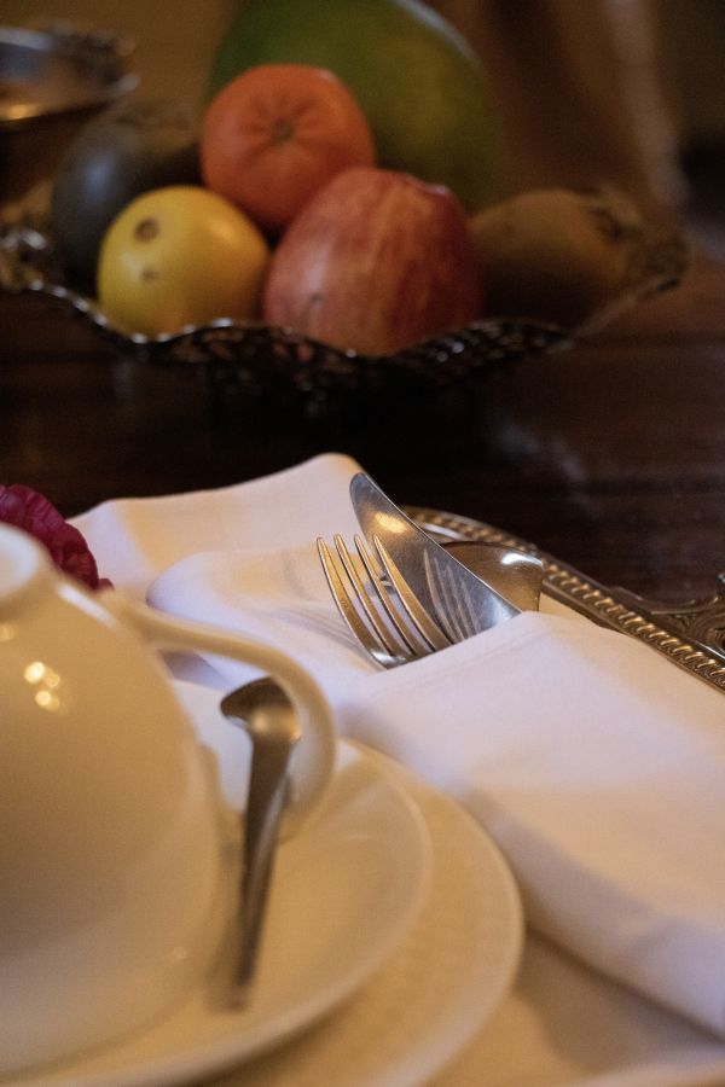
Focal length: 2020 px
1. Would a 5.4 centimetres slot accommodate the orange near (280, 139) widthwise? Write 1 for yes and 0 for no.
0
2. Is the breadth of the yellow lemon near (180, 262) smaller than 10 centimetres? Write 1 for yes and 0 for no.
1
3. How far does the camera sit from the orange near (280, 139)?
It's about 81.1 centimetres away.
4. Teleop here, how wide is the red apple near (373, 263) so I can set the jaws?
Maybe 7.9 centimetres.
